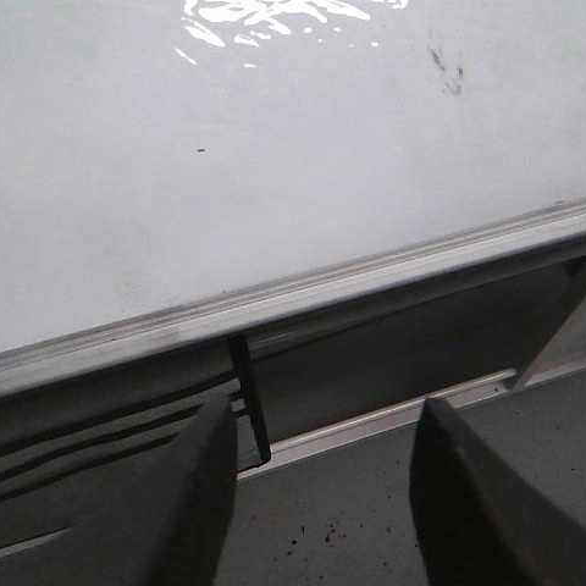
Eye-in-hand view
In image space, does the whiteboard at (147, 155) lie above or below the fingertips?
The whiteboard at (147, 155) appears above the fingertips in the shot.
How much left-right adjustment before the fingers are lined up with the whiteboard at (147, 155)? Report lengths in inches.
The left/right displacement of the whiteboard at (147, 155) relative to the tool tip is 2.8 in left.
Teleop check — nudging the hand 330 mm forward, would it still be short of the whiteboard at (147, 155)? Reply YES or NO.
NO
